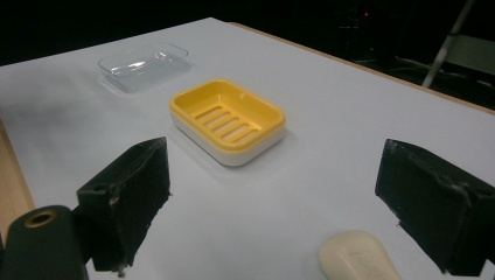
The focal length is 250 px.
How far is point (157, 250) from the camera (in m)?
0.209
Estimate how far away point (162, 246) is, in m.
0.211
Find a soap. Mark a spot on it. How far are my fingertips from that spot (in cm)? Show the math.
Where the fingertips would meet: at (267, 154), depth ~ 11.2 cm
Soap: at (353, 256), depth ~ 17.6 cm
Forward = object depth - fingertip depth = 17.6 - 11.2 = 6.4 cm
Right of the fingertips ~ 6.5 cm
Down from the fingertips ~ 7.5 cm
Straight-line distance = sqrt(forward**2 + right**2 + down**2) = sqrt(6.4**2 + 6.5**2 + 7.5**2) = 11.8 cm
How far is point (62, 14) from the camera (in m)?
0.673
